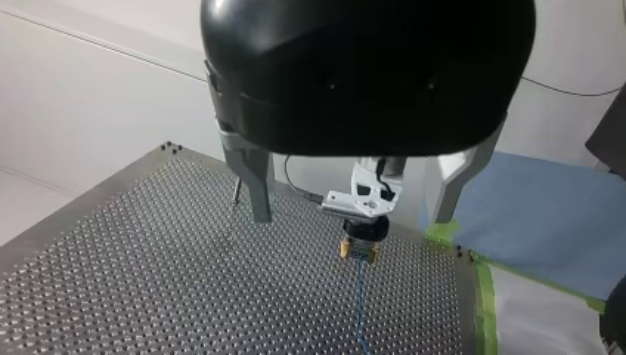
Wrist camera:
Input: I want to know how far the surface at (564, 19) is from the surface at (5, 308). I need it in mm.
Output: roughly 1327 mm
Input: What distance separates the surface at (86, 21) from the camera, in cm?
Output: roughly 157.8 cm
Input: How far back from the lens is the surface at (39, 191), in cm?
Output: roughly 190.0 cm
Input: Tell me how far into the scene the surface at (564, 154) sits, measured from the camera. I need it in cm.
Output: roughly 128.6 cm
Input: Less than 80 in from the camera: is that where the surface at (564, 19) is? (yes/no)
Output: yes
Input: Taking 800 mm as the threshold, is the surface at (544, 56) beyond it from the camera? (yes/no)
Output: yes
